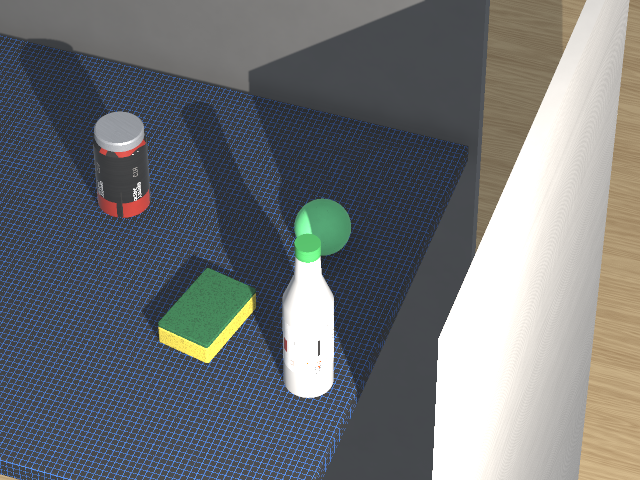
Q1. How far away does the surface at (331, 336) sit from the point where this was shot? Answer in meters. Round it.
A1. about 3.1 meters

Q2. If I'm looking through this camera, how far away is the sponge at pixel (207, 315)? Answer in meters. Round it.
A2. about 3.2 meters

Q3. The jar at pixel (121, 164) is how far from the camera? Answer in meters. Round it.
A3. about 3.2 meters

